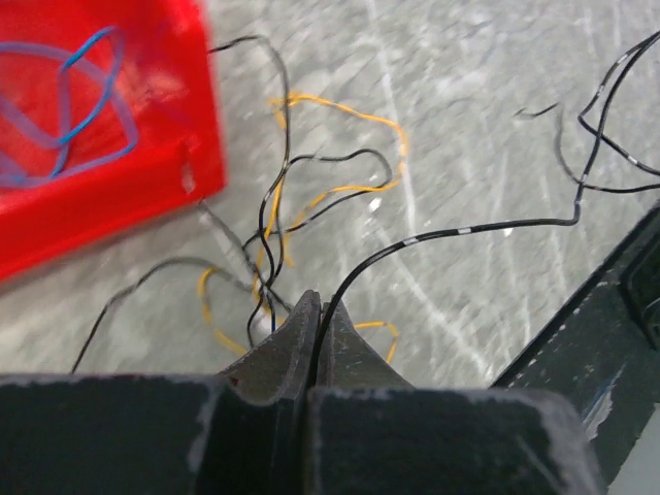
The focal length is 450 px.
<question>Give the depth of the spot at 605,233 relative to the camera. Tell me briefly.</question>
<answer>0.350 m.</answer>
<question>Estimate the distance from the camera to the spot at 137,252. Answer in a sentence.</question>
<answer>The camera is 0.191 m from the spot at 137,252.</answer>
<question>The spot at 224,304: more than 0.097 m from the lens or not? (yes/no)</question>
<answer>yes</answer>
